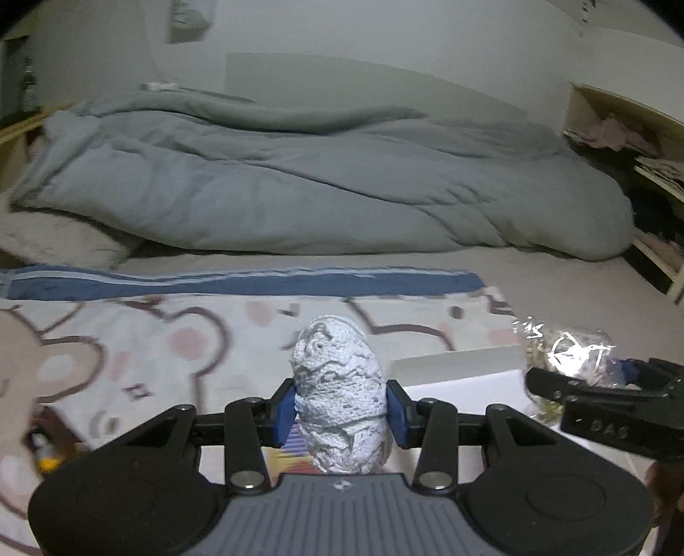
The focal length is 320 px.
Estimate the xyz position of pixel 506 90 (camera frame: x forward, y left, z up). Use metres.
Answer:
(0.912, -0.657, 0.876)

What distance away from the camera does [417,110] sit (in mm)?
856

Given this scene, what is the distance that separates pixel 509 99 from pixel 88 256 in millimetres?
1447

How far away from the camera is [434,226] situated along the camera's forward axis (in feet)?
2.11

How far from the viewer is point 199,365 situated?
0.35m

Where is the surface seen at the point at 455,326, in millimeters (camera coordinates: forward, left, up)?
(467, -175, -24)

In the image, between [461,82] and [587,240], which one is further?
[461,82]

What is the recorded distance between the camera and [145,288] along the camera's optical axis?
0.43 meters

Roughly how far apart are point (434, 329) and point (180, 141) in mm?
629

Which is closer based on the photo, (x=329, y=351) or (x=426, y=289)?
(x=329, y=351)

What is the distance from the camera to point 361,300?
45.9 cm

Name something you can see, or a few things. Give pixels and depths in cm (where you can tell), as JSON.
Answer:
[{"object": "lace roll", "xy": [340, 393]}, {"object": "white box", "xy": [452, 367], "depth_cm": 37.4}]

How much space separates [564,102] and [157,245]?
164.4cm

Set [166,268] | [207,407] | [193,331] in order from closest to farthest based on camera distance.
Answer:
[207,407] → [193,331] → [166,268]

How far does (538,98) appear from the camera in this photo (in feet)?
3.06

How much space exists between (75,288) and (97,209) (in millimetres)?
148

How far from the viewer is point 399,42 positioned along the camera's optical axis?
0.78m

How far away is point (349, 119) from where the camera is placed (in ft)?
2.58
